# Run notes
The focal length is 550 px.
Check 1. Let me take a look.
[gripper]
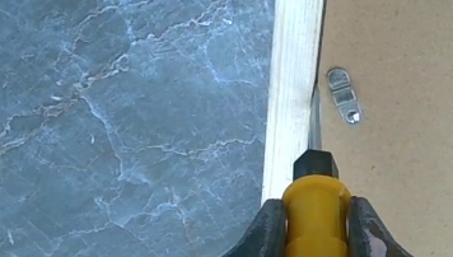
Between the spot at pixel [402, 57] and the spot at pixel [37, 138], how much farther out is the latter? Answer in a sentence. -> The spot at pixel [37, 138] is more remote from the camera than the spot at pixel [402, 57] by 61 mm.
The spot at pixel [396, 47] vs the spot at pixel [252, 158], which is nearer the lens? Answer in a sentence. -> Looking at the spot at pixel [396, 47] and the spot at pixel [252, 158], what sits nearer the lens is the spot at pixel [396, 47].
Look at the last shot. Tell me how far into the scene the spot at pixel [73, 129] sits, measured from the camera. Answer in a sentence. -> Measured from the camera, the spot at pixel [73, 129] is 244 mm away.
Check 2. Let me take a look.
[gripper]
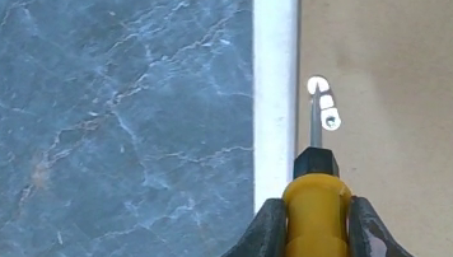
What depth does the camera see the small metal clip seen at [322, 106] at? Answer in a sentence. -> Along the camera's viewing axis, the small metal clip seen at [322, 106] is 225 mm out.
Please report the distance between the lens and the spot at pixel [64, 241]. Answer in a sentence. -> The distance from the camera to the spot at pixel [64, 241] is 315 mm.
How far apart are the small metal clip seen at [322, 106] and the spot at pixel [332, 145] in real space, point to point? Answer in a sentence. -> Measured in 3D, the distance from the small metal clip seen at [322, 106] to the spot at pixel [332, 145] is 18 mm.
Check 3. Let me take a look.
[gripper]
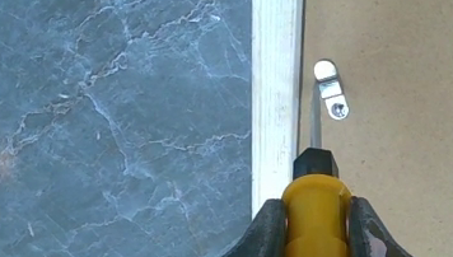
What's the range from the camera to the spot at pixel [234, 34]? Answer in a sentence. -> The image puts the spot at pixel [234, 34] at a depth of 214 mm.
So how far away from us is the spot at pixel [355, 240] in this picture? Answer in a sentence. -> The distance between the lens and the spot at pixel [355, 240] is 108 mm.
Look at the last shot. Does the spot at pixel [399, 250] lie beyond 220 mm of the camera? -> No.
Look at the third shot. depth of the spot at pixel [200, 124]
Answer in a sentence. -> The distance from the camera to the spot at pixel [200, 124] is 235 mm.
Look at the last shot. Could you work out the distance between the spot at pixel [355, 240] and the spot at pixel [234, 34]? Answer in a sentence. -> distance from the spot at pixel [355, 240] to the spot at pixel [234, 34] is roughly 123 mm
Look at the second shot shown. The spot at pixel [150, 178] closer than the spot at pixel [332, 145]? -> No.
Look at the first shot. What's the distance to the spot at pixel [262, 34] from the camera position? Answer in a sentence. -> The spot at pixel [262, 34] is at a depth of 208 mm.
